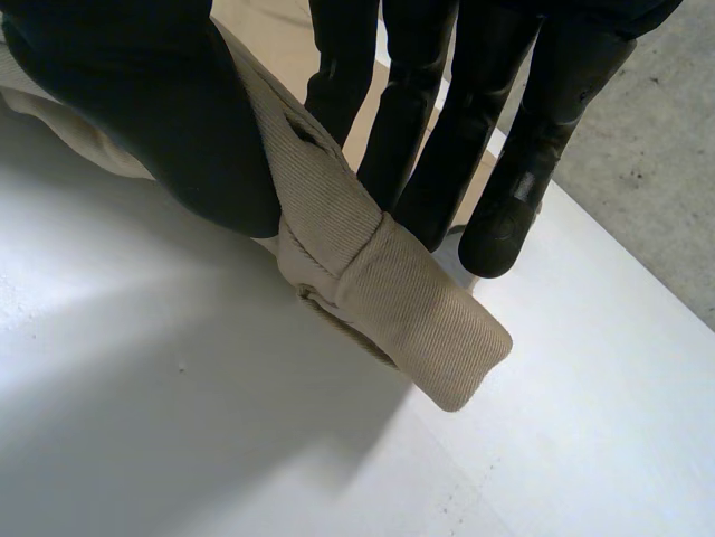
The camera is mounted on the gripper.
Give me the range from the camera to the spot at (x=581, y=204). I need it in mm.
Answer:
Depth: 627mm.
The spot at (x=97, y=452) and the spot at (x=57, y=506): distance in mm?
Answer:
roughly 16mm
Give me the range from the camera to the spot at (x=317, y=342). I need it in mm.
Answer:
It's about 193mm away.
